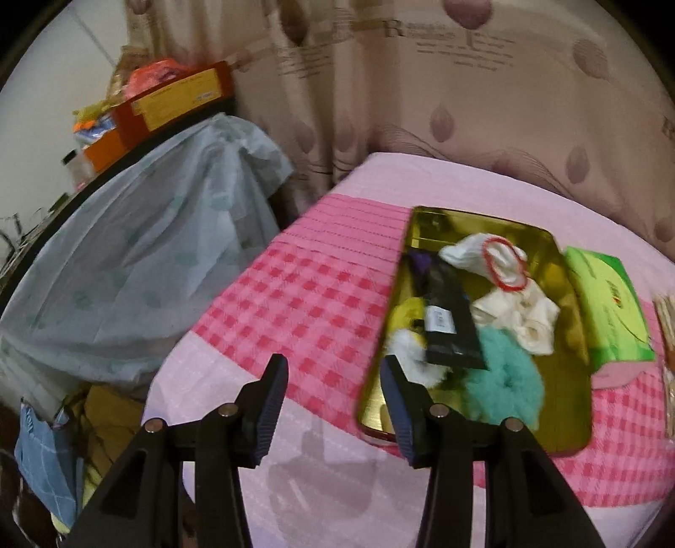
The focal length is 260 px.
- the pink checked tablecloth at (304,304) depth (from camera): 10.3 inches.
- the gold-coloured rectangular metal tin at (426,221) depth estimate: 10.6 inches.
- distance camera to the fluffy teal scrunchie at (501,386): 5.7 inches.
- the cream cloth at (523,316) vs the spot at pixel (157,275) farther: The spot at pixel (157,275).
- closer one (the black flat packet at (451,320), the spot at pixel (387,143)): The black flat packet at (451,320).
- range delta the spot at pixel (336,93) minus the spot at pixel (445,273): 6.0 inches.
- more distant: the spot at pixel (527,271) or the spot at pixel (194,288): The spot at pixel (194,288).
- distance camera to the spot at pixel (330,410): 7.4 inches.
